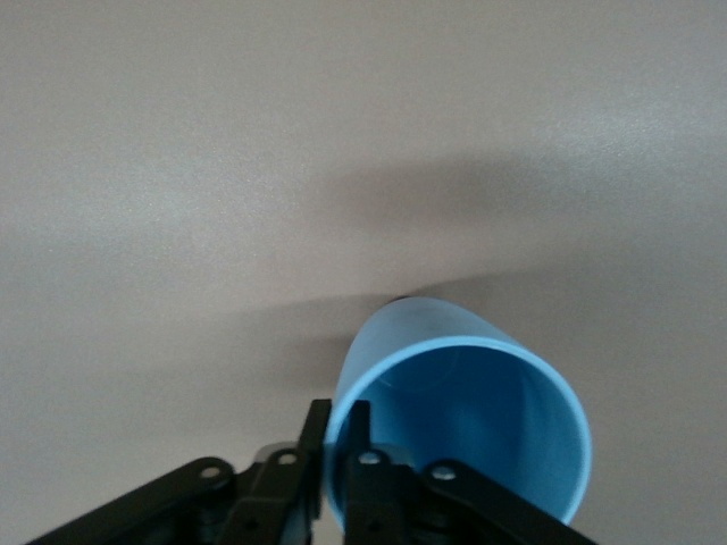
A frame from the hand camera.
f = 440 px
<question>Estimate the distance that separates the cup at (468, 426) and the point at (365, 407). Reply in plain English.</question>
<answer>The real-world distance between the cup at (468, 426) and the point at (365, 407) is approximately 6.7 centimeters.</answer>
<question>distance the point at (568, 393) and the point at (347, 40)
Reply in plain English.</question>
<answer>The direct distance between the point at (568, 393) and the point at (347, 40) works out to 17.1 centimeters.</answer>
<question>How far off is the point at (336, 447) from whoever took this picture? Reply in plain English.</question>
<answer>The distance between the camera and the point at (336, 447) comes out to 13.2 centimeters.</answer>
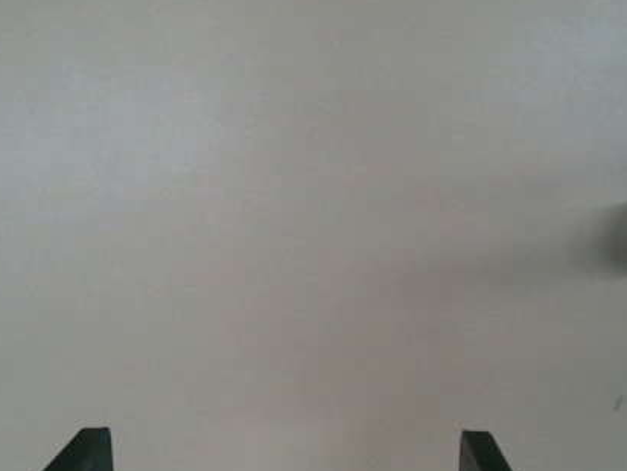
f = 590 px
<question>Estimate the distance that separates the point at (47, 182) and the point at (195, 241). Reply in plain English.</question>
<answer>The real-world distance between the point at (47, 182) and the point at (195, 241) is approximately 16.7 centimeters.</answer>
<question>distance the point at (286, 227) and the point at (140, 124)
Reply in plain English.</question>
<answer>The direct distance between the point at (286, 227) and the point at (140, 124) works out to 18.6 centimeters.</answer>
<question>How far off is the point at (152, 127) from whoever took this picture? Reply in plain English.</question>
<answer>The distance between the camera and the point at (152, 127) comes out to 61.5 centimeters.</answer>
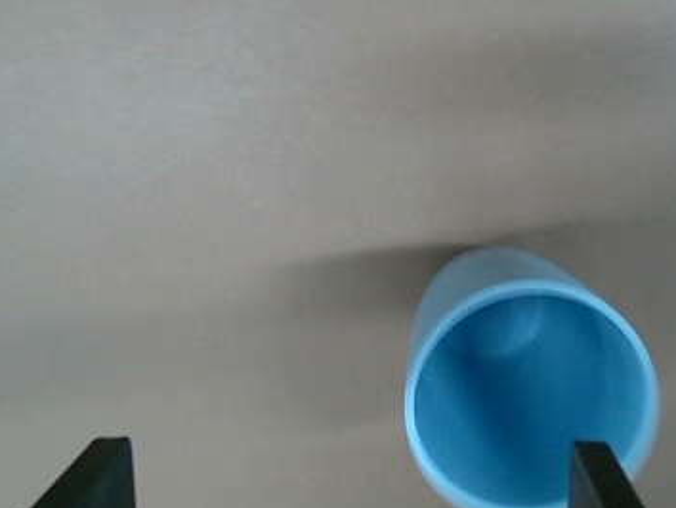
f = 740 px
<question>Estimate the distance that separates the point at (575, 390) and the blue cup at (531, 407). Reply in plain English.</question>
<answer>The real-world distance between the point at (575, 390) and the blue cup at (531, 407) is approximately 1.9 centimeters.</answer>
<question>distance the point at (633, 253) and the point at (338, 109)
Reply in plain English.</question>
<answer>The direct distance between the point at (633, 253) and the point at (338, 109) works out to 14.0 centimeters.</answer>
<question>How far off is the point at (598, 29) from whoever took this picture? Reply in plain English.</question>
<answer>The distance between the camera and the point at (598, 29) comes out to 29.1 centimeters.</answer>
